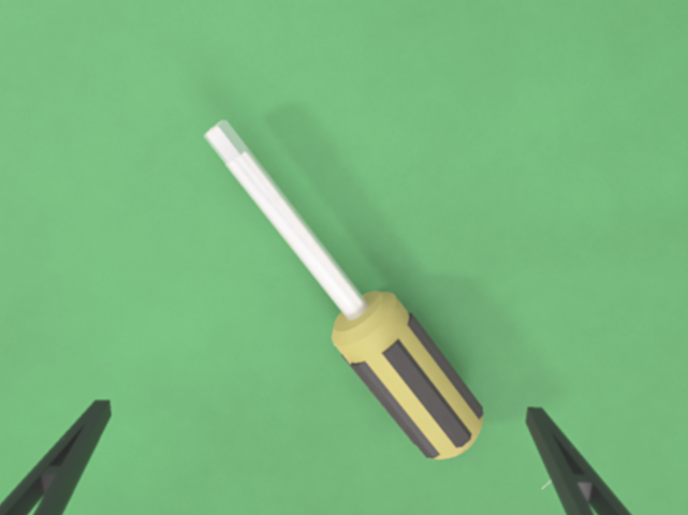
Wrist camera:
how far is pixel (130, 367) from the screwdriver at (369, 325) in real life
Answer in metres. Number only. 0.090
How far is pixel (218, 165) from me, looking through this camera in metres? Number only. 0.203
Out of pixel (130, 367) and the screwdriver at (369, 325), which is closer in? screwdriver at (369, 325)
How far do you reckon pixel (532, 131) is from pixel (251, 132) in metres? Number only. 0.082
Let me know whether pixel (631, 35) is farther from the camera than 0.085 metres. Write 1 for yes and 0 for no. 1
Guess how far pixel (564, 214) is from the lens. Answer in metres. Number only. 0.208
If you measured straight from pixel (218, 165) to pixel (564, 214) with a ruler, what would you get in metres? Number only. 0.106
